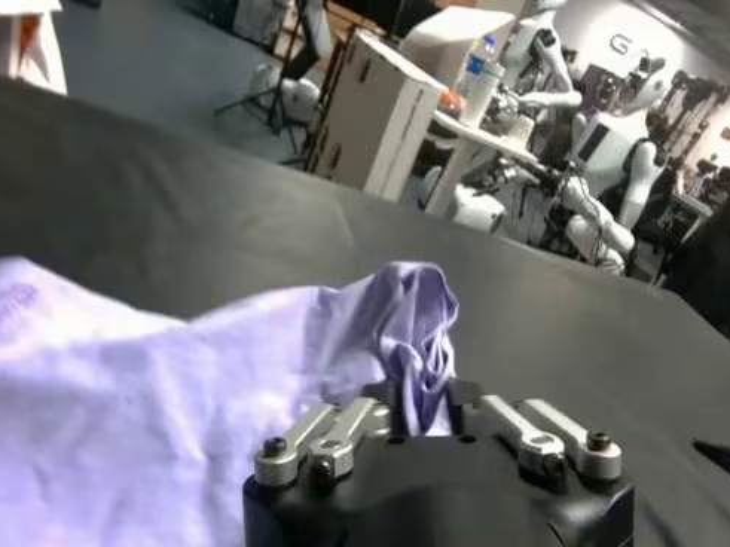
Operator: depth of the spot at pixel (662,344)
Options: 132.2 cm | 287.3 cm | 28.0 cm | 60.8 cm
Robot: 60.8 cm
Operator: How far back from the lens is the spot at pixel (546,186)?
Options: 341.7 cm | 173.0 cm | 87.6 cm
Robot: 173.0 cm
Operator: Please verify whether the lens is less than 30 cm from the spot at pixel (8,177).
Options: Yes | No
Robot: No
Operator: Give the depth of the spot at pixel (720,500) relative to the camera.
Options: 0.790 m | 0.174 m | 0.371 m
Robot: 0.371 m
